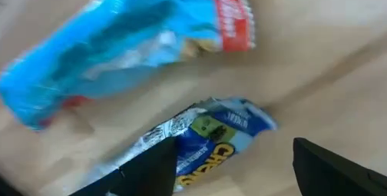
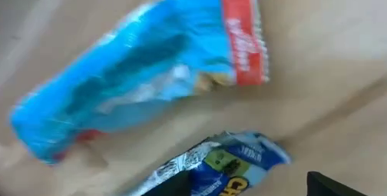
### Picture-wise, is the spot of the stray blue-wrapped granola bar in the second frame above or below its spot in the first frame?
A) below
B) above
A

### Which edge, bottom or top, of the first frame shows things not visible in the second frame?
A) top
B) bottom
B

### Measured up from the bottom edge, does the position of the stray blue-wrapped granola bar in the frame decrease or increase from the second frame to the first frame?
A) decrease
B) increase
B

